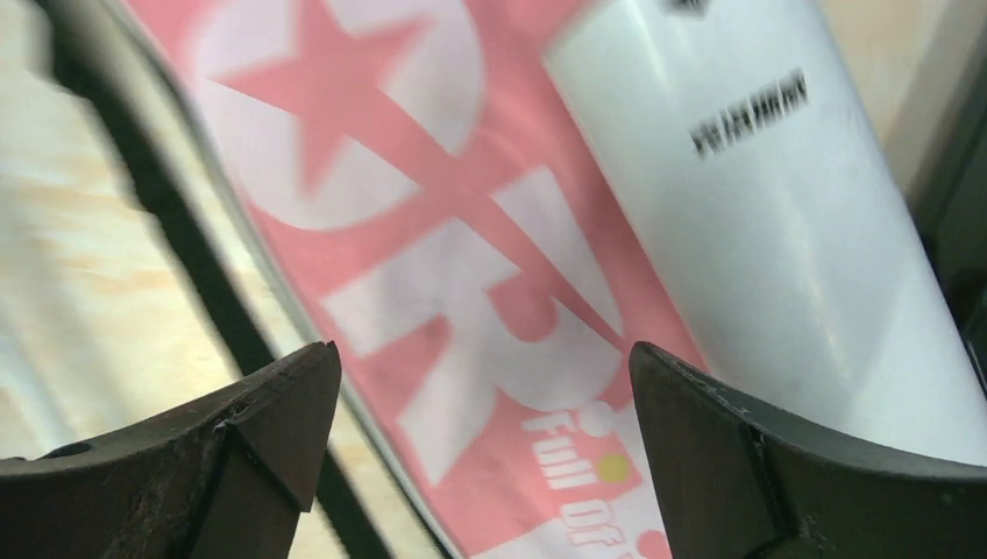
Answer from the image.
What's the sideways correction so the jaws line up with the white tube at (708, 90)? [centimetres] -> 4.9 centimetres to the right
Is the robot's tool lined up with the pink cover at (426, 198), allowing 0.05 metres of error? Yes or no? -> yes
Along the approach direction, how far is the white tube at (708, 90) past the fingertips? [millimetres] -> approx. 18 millimetres
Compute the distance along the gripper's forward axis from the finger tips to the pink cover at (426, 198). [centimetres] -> approx. 5.2 centimetres
